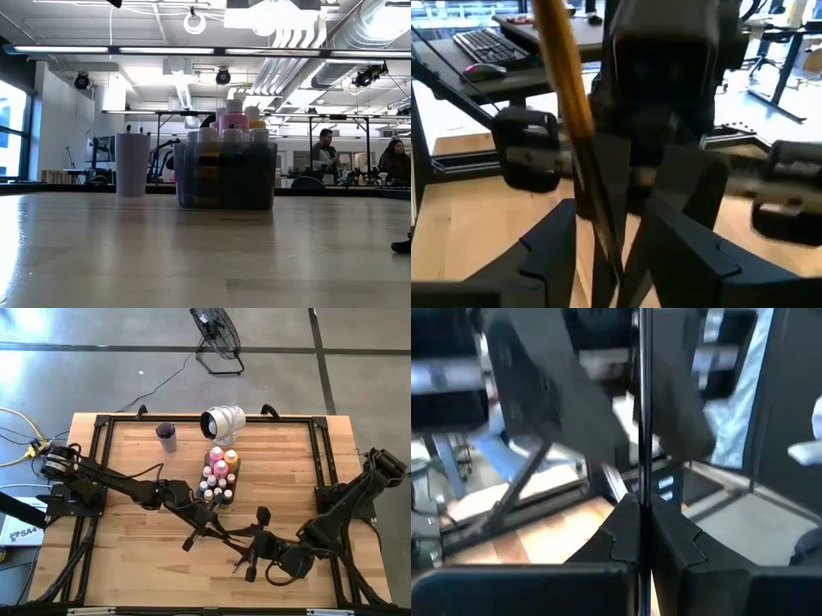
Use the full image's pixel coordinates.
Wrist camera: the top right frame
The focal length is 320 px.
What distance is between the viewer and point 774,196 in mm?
164

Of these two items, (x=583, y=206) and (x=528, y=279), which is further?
(x=583, y=206)

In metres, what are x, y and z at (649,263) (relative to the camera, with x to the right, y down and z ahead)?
(0.010, 0.032, 0.095)

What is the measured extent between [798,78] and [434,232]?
4012 millimetres

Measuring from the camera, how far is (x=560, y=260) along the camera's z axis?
6.7cm

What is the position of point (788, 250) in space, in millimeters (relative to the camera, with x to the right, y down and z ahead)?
(257, 145, 508)

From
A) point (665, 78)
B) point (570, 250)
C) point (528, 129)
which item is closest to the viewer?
point (570, 250)

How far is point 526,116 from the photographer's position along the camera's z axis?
0.17 m

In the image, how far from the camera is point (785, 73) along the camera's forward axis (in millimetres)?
3191

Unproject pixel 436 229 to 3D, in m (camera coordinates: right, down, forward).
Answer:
(-0.280, 0.117, 0.471)

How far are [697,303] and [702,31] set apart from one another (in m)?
0.11

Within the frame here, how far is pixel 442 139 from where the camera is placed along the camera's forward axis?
688mm

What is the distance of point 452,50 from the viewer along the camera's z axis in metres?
1.04

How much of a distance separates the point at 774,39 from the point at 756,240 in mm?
2812

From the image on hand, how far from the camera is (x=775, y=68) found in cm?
396.2

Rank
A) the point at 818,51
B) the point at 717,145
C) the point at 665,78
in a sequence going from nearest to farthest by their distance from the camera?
1. the point at 665,78
2. the point at 717,145
3. the point at 818,51

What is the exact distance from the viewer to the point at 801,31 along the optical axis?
2581 mm

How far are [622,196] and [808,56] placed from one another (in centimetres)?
406.9

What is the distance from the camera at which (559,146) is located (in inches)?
7.41

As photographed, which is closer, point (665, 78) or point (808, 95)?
point (665, 78)

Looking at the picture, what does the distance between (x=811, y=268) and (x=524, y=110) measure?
1.589ft

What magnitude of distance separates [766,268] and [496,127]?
15.9cm
